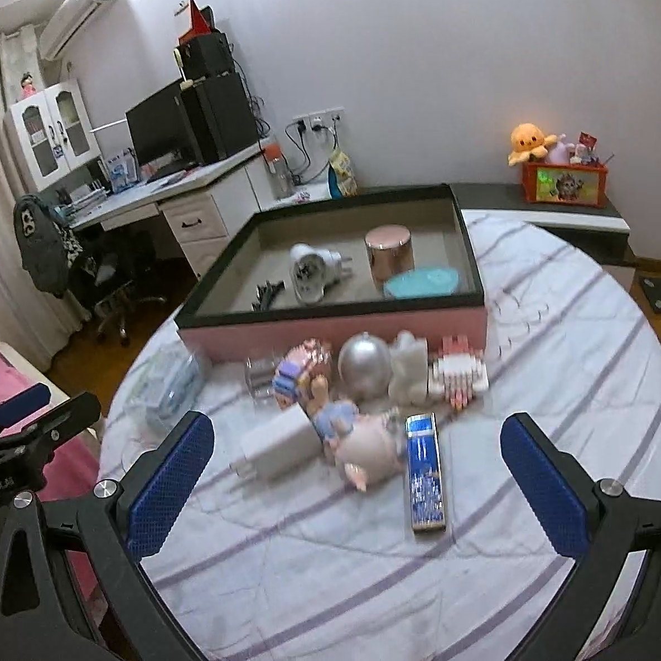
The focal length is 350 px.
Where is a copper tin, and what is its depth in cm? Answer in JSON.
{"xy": [390, 251], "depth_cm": 32.5}
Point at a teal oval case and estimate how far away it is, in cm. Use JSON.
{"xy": [420, 282], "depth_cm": 29.3}
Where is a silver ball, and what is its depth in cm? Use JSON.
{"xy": [365, 366], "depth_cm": 24.7}
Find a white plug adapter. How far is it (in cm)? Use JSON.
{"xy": [309, 271], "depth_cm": 35.2}
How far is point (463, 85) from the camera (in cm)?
107.8
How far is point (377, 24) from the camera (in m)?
0.989
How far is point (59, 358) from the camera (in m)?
1.776
